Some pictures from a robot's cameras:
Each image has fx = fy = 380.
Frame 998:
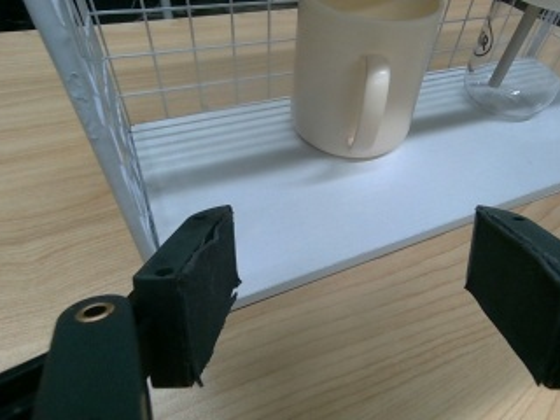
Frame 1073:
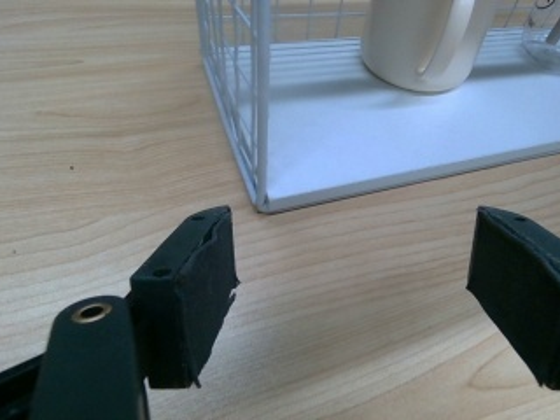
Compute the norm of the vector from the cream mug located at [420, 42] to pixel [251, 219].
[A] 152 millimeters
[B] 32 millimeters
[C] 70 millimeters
[A] 152 millimeters
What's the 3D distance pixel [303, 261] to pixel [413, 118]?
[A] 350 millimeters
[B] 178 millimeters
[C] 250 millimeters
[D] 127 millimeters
[D] 127 millimeters
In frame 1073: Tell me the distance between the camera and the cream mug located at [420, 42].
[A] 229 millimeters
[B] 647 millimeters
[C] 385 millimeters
[A] 229 millimeters
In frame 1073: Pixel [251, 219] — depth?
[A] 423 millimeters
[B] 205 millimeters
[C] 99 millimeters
[B] 205 millimeters
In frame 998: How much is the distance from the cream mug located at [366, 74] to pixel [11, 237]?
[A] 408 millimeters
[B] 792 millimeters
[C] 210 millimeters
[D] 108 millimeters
[C] 210 millimeters
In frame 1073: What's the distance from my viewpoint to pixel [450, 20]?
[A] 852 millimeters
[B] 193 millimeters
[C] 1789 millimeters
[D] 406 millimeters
[B] 193 millimeters
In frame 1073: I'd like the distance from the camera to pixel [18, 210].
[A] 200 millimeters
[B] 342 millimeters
[A] 200 millimeters
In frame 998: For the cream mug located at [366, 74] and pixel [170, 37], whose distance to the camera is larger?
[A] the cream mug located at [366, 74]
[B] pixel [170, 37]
[B] pixel [170, 37]
